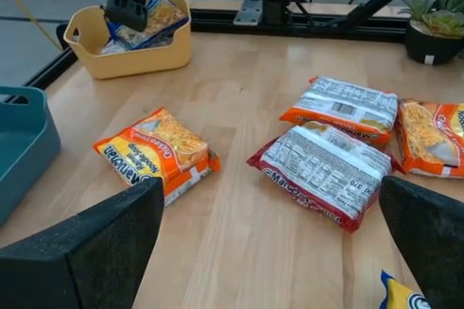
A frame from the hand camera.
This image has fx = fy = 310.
Is the orange packet at x=340, y=104 on the gripper's right or left side? Reply in plain English.

The orange packet at x=340, y=104 is positioned to the gripper's right.

Along the approach direction, how far is the orange packet at x=340, y=104 past the fingertips, in inches? Reply in plain English.

In the pointing direction, the distance still to close between the jaws and the orange packet at x=340, y=104 is 11.7 inches.

